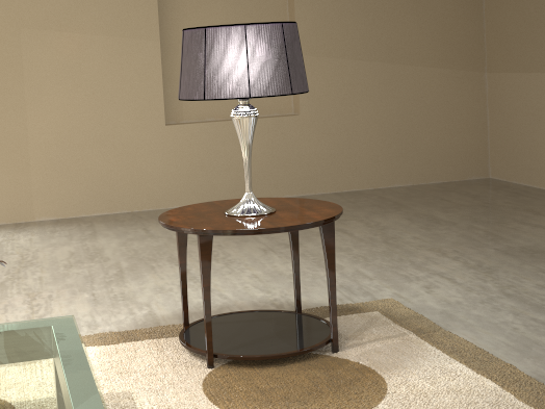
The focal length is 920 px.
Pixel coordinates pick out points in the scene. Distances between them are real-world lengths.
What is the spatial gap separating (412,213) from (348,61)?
4.91 feet

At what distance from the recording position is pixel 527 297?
4.03m

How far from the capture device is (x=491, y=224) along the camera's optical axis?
5617mm

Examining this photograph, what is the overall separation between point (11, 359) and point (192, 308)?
2.80 metres

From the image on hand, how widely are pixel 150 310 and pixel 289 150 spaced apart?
10.2 feet

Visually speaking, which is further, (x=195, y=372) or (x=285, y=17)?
(x=285, y=17)

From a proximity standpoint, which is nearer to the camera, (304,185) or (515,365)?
(515,365)

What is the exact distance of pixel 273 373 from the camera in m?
3.17

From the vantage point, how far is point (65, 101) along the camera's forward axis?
6.40 m

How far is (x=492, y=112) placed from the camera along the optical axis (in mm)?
7334

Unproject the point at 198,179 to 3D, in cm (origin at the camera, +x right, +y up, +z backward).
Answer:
(-55, 18, -677)

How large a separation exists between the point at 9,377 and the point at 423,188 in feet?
10.9

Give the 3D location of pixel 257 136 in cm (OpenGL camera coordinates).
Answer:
(-11, 50, -686)

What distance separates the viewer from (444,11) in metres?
7.17

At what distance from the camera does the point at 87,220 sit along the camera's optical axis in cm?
639

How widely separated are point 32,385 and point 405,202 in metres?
2.87

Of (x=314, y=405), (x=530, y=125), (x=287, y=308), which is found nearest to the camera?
(x=314, y=405)

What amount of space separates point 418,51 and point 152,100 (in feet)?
6.91

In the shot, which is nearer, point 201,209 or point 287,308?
point 201,209

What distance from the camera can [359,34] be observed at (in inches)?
275

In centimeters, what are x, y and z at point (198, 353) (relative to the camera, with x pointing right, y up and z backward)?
(-26, -52, -328)

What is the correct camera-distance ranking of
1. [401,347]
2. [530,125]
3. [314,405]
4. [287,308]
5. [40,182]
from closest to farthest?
[314,405] < [401,347] < [287,308] < [40,182] < [530,125]

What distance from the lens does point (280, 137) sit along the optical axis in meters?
6.92
